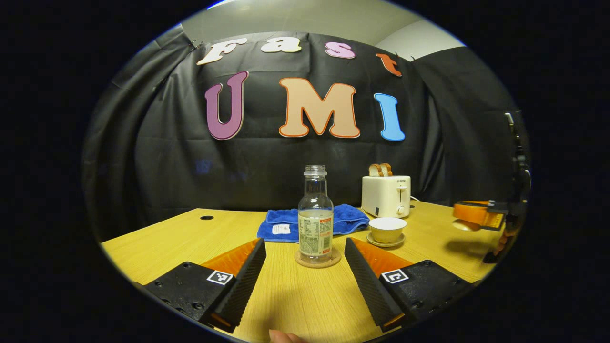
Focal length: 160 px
Does the camera see point (x=187, y=219) from a shorter distance than the bottle at (x=315, y=214)?
Nope
Does the camera see point (x=313, y=132) from a shorter distance than the coaster at (x=317, y=259)?
Nope
Does the camera see point (x=347, y=78) from a shorter distance than point (x=234, y=78)?
Nope
Does the camera see point (x=277, y=68) from a shorter distance than point (x=359, y=274)?
Nope
